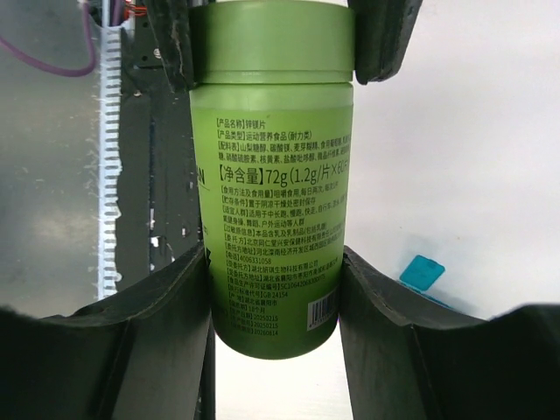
(1) Distance of the point at [440, 73] relative to the point at [293, 385] (cm)? Use a full sentence.
Solution: The real-world distance between the point at [293, 385] and the point at [440, 73] is approximately 36.3 centimetres.
(2) Between the point at [55, 69] and the point at [440, 73], what's closest to the camera? Use a full sentence.
Solution: Looking at the point at [55, 69] and the point at [440, 73], the camera sits closer to the point at [440, 73].
(3) How distant is the point at [118, 156] from the point at [78, 92] (cm)? Use a full sentence.
Solution: The straight-line distance between the point at [78, 92] and the point at [118, 156] is 10.0 centimetres.
(4) Depth estimate for the point at [293, 385], please. Answer in cm. Use a full sentence.
Solution: The camera sees the point at [293, 385] at a depth of 36.7 centimetres.
(5) What is the depth value of the point at [113, 227] (cm)? Use a full sentence.
Solution: The range from the camera to the point at [113, 227] is 40.4 centimetres.
(6) What distance separates the point at [78, 92] from the camera (cm)? Use a full sentence.
Solution: Relative to the camera, the point at [78, 92] sits at a depth of 41.8 centimetres.
